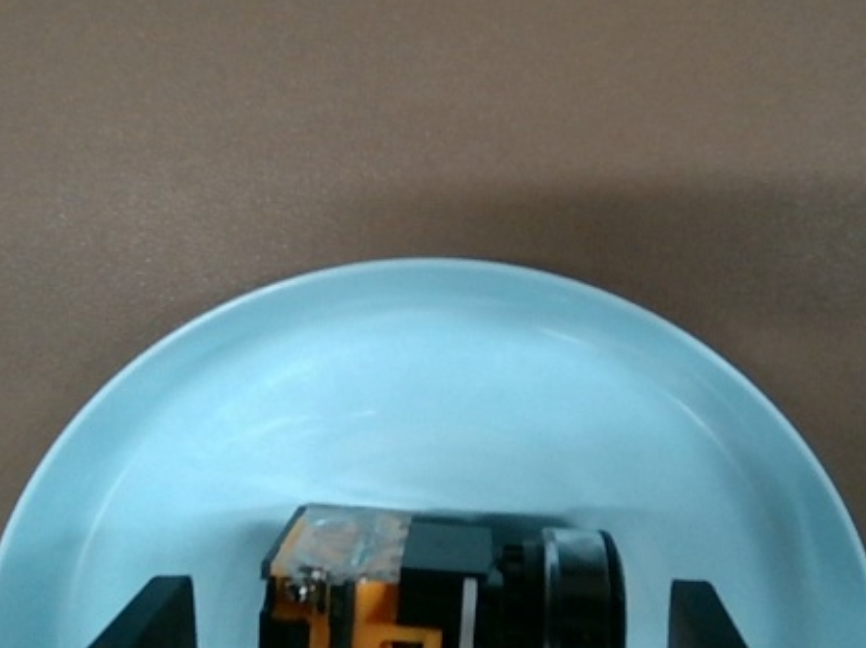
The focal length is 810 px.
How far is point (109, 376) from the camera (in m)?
0.175
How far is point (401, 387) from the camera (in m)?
0.168
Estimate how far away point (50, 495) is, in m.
0.161
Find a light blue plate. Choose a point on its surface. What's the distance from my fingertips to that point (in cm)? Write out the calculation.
Where the fingertips would meet: pixel (431, 624), depth ≈ 16.4 cm
Light blue plate: pixel (403, 383), depth ≈ 16.8 cm
Ahead = object depth - fingertip depth = 16.8 - 16.4 = 0.4 cm
Right of the fingertips ≈ -0.6 cm
Down from the fingertips ≈ -4.9 cm
Total distance = √(ahead² + right² + down²) = √(0.4² + (-0.6)² + (-4.9)²) = 5.0 cm
